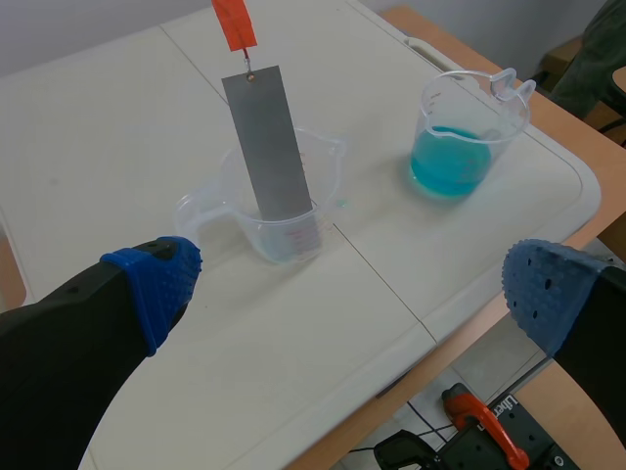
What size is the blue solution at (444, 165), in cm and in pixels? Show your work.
Physical size ≈ 7.1 cm
Edge pixels: (411, 157), (484, 175)
Size in the image = √((484 − 411)² + (175 − 157)²) = 75 px
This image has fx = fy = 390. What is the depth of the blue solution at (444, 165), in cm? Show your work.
Distance = focal length × physical size / size in the image = 390 × 7.1 / 75 = 36.9 cm
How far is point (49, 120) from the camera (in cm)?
43.0
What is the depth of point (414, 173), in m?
0.391
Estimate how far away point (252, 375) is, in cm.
29.5
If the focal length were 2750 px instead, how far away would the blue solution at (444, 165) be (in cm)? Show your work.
Distance = focal length × physical size / size in the image = 2750 × 7.1 / 75 = 260.3 cm
